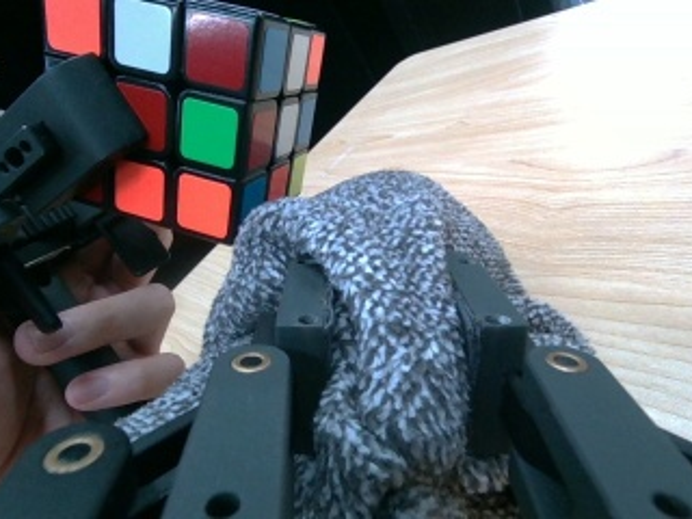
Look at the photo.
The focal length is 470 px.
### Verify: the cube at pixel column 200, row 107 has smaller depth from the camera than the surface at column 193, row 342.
Yes.

